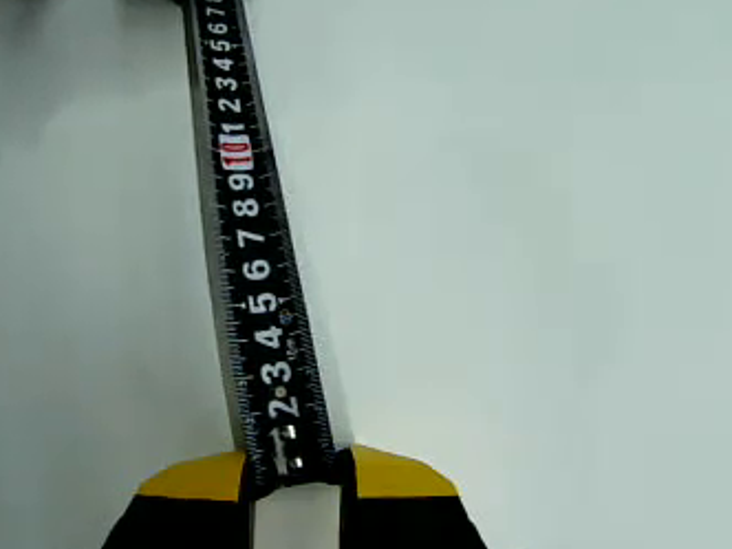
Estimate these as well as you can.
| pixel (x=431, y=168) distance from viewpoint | 16.4 cm |
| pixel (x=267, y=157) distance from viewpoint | 13.5 cm |
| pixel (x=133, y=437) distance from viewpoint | 12.6 cm |
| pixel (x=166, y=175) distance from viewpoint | 14.8 cm |
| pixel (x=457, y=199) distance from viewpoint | 16.3 cm |
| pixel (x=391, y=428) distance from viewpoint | 14.0 cm |
